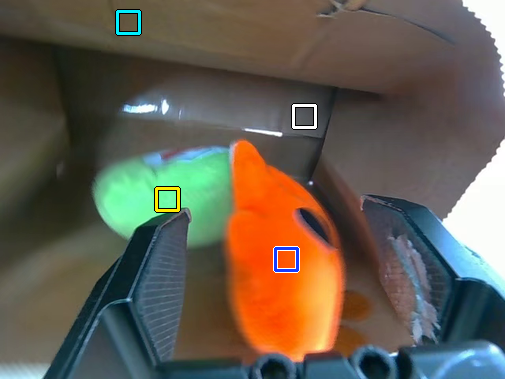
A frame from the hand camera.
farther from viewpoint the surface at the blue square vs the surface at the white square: The surface at the white square
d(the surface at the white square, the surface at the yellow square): 16.5 centimeters
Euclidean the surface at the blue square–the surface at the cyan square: 13.8 centimeters
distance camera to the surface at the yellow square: 17.3 centimeters
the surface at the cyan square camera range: 15.2 centimeters
